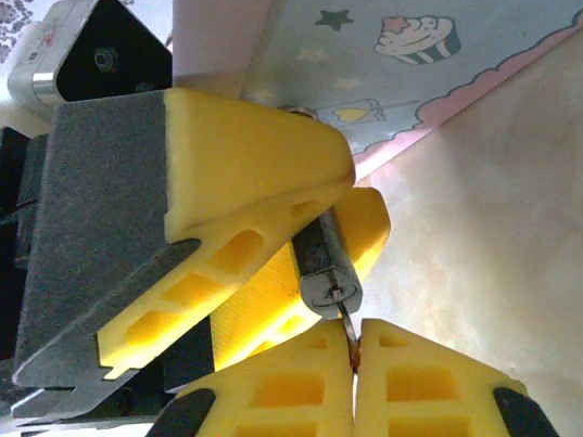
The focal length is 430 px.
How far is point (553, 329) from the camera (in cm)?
8.6
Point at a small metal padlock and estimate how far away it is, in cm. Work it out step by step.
Pixel: (321, 269)
Edge pixels: (305, 303), (359, 283)
Span in the image = √((359 − 305)² + (303 − 283)²) = 58 px
Physical span ≈ 1.2 cm
Depth = focal length × physical span / span in the image = 430 × 1.2 / 58 = 8.9 cm
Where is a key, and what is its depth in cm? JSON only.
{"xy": [349, 326], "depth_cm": 8.5}
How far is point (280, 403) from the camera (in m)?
0.071
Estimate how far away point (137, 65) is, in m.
0.151
